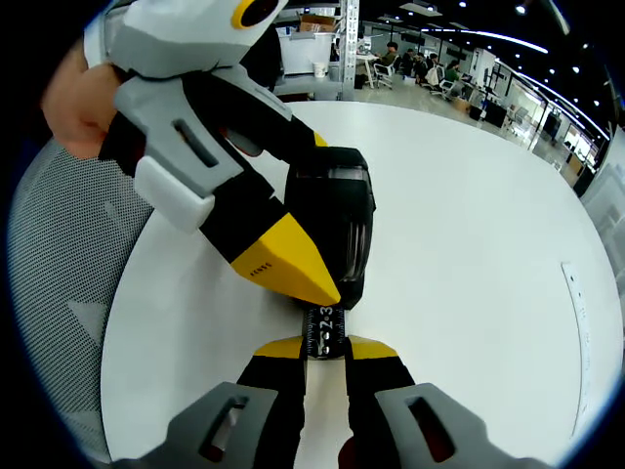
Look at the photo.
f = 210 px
depth order the spot at pixel x=367, y=111 vs the spot at pixel x=396, y=309 - farther ... the spot at pixel x=367, y=111
measured depth of the spot at pixel x=229, y=283 ... 15.2 cm
estimated depth of the spot at pixel x=463, y=197 ... 21.2 cm
